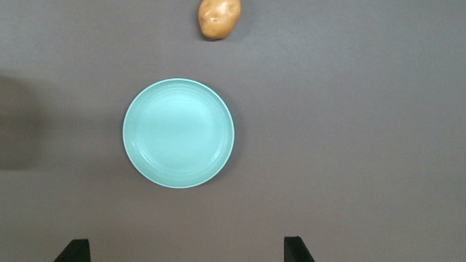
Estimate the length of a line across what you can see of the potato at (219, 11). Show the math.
Real size ≈ 6.6 cm
Edges: (201, 2), (238, 20)
Apparent size = √((238 - 201)² + (20 - 2)²) = 41 px
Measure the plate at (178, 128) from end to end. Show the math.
Real size ≈ 20.0 cm
Edges: (139, 172), (217, 94)
Apparent size = √((217 - 139)² + (172 - 94)²) = 110 px
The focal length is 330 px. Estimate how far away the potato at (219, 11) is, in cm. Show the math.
Distance from the camera = focal length · real size / apparent size = 330 · 6.6 / 41 = 53.1 cm
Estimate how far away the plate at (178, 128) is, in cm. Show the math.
Distance from the camera = focal length · real size / apparent size = 330 · 20.0 / 110 = 60.0 cm
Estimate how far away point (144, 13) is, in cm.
57.9
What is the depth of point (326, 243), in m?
0.63
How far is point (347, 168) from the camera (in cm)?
61.2
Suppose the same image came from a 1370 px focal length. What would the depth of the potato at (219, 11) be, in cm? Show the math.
Distance from the camera = focal length · real size / apparent size = 1370 · 6.6 / 41 = 220.5 cm
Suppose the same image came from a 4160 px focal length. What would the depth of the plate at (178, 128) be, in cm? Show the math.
Distance from the camera = focal length · real size / apparent size = 4160 · 20.0 / 110 = 756.4 cm
